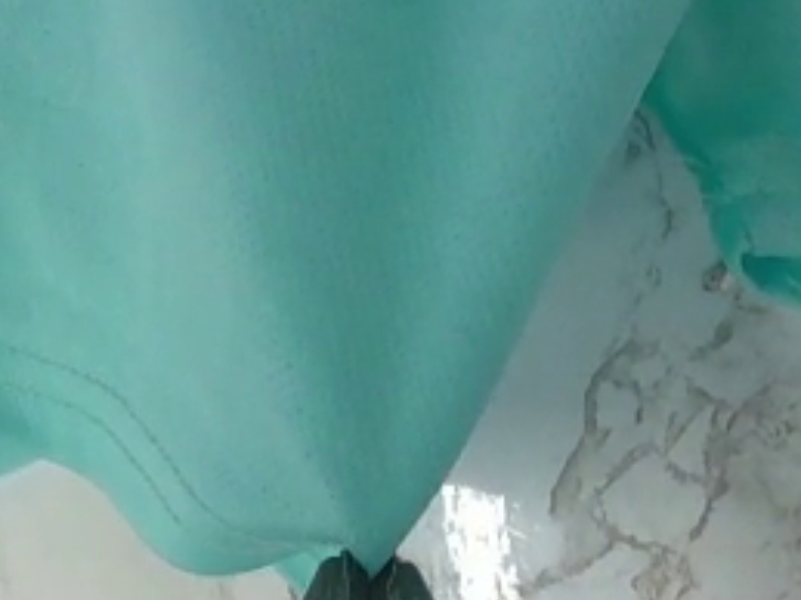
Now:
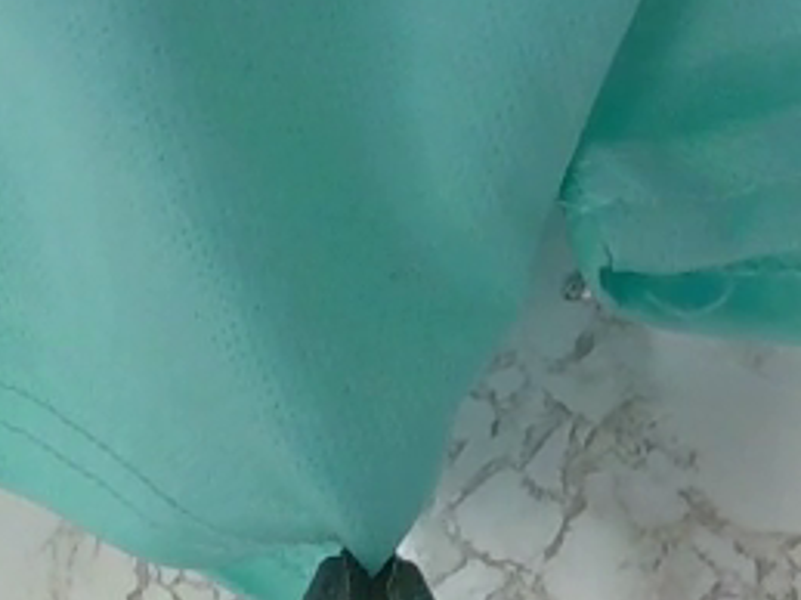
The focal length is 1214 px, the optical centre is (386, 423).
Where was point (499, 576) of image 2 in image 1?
[645, 559]
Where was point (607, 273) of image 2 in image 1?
[749, 259]
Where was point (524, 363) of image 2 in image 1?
[666, 352]
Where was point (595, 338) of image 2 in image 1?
[734, 326]
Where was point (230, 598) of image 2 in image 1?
hidden
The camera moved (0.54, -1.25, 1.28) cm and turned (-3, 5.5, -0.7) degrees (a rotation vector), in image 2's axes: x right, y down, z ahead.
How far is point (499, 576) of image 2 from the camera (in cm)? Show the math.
In image 1: (645, 559)
Lens distortion: small
With the camera's turn undone = (645, 559) rotated by (3, -5.5, 0.7) degrees = (523, 496)
Shift in y = 496 - 576 = -80 px
Pixels from centre = 496 - 423 = 73 px
Depth = (focal length * move down - pixels from centre * move ahead) / shift = (1214 * (-1.25) - 73 * 1.28) / (-80) = (-1517.5 - 93.44) / (-80) = -1610.94 / (-80) = 20.1 cm
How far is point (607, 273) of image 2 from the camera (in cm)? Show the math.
In image 1: (749, 259)
Lens distortion: small
With the camera's turn undone = (749, 259) rotated by (3, -5.5, 0.7) degrees = (630, 202)
Shift in y = 202 - 273 = -71 px
Pixels from centre = 202 - 423 = -221 px
Depth = (focal length * move down - pixels from centre * move ahead) / shift = (1214 * (-1.25) - (-221) * 1.28) / (-71) = (-1517.5 - (-282.88)) / (-71) = -1234.62 / (-71) = 17.4 cm
